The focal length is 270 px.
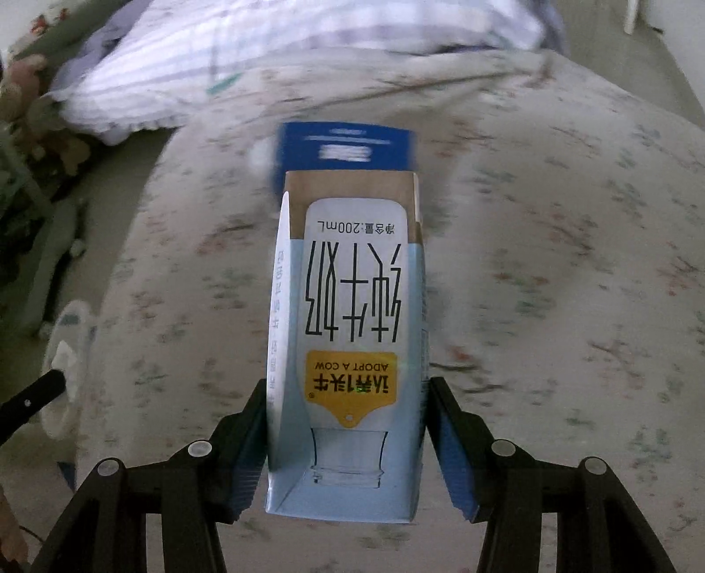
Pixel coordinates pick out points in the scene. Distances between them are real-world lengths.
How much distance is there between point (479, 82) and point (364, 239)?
237mm

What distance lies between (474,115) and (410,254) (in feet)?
0.677

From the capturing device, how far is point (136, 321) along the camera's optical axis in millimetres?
223

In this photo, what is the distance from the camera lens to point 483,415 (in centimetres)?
14.5

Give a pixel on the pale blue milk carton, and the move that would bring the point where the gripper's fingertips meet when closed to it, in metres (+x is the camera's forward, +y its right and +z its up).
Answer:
(347, 335), offset (-0.038, -0.001, 0.023)

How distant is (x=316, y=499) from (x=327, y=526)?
9.5cm

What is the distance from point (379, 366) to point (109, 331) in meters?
0.301

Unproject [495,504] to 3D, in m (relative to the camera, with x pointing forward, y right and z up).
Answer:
(0.049, 0.034, -0.050)

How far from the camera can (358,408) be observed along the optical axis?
3.41 inches

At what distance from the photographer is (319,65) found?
0.225 meters

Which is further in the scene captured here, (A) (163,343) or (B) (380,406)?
(A) (163,343)

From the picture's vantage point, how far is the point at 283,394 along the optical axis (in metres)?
0.088

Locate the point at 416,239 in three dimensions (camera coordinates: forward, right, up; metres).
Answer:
(0.097, 0.023, 0.018)

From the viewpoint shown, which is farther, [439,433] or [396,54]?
[396,54]

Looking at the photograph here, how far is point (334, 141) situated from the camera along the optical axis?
169 mm

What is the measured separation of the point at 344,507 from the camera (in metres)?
0.079

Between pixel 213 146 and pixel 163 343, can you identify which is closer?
pixel 163 343

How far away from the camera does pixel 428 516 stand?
5.08 inches
